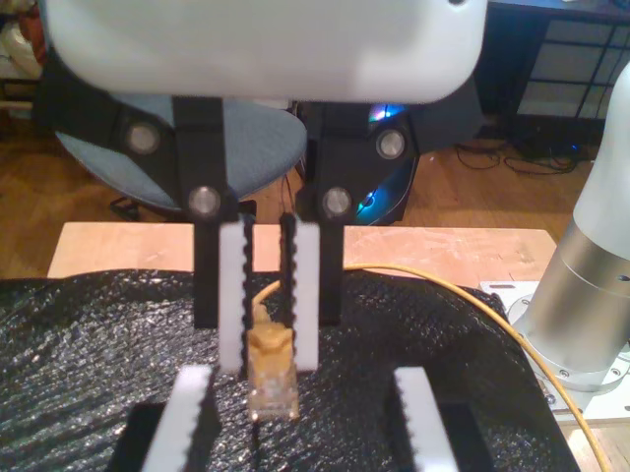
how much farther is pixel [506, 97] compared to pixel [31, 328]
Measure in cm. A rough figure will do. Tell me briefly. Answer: Close to 159 cm.
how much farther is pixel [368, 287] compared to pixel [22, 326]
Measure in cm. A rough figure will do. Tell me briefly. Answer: Close to 7 cm.
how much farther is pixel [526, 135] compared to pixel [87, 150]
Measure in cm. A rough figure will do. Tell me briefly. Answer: Close to 98 cm.
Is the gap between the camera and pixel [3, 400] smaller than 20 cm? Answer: No.
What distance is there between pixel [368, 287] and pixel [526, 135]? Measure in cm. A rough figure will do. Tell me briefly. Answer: I get 182 cm.
